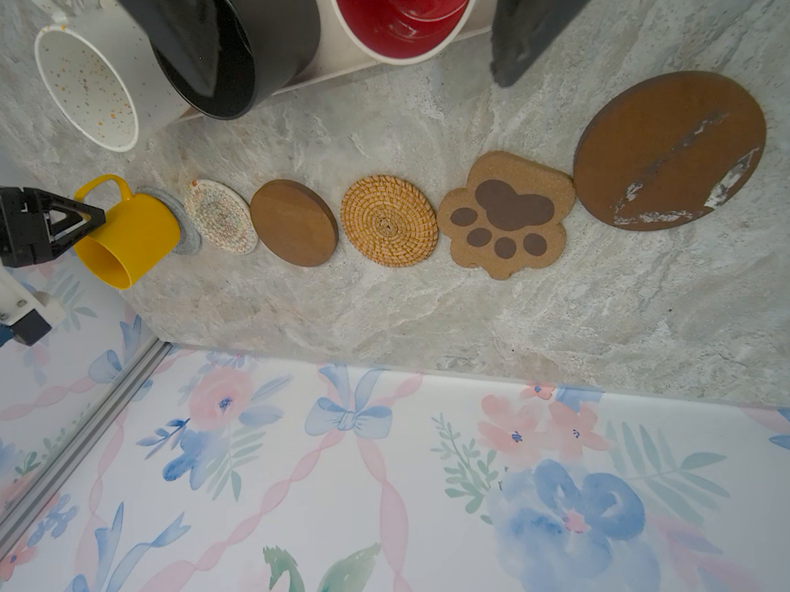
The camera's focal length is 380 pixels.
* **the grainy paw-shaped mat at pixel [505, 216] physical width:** 112 mm
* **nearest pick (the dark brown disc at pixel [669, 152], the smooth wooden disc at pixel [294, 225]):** The dark brown disc
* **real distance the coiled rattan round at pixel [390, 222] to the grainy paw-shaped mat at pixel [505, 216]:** 113 mm
